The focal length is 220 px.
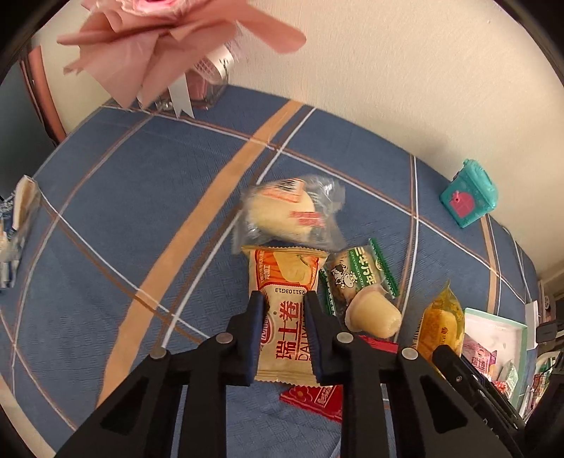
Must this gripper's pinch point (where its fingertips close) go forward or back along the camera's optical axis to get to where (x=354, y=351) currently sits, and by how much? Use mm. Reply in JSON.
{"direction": "back", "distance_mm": 61}

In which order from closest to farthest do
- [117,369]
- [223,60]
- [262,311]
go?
[262,311] < [117,369] < [223,60]

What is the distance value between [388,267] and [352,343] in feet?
0.55

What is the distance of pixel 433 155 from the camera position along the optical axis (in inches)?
12.11

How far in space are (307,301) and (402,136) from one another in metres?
0.36

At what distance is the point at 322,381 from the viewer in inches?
2.64

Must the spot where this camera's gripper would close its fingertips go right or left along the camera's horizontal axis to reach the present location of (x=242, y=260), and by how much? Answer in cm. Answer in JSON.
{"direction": "left", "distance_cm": 3.5}

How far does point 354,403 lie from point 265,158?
25.9 centimetres

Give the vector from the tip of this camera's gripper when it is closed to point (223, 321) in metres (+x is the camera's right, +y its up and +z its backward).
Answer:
(-0.049, -0.033, -0.041)

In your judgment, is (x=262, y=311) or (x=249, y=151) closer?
(x=262, y=311)

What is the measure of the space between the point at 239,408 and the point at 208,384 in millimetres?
129

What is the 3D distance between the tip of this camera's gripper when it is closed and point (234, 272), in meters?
0.07

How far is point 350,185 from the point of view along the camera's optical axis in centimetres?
25.4

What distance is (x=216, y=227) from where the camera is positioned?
20.7 cm

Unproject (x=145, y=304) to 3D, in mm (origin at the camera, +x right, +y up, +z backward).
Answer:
(-123, -57, -163)

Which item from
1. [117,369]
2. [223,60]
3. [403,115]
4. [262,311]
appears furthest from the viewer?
[403,115]

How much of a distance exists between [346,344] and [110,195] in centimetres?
28.6

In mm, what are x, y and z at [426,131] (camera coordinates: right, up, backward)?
(256, 194, -280)

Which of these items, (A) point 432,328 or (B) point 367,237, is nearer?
(A) point 432,328

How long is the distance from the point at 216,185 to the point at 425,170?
34.9cm

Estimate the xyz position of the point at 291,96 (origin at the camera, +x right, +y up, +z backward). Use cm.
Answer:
(2.0, 26.6, -33.1)

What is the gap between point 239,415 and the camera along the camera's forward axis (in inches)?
5.41

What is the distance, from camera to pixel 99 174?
0.21m

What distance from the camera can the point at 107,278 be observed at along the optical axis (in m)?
0.16

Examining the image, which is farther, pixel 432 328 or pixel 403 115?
pixel 403 115

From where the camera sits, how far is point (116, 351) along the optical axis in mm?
138

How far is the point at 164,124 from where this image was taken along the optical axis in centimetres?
26.5
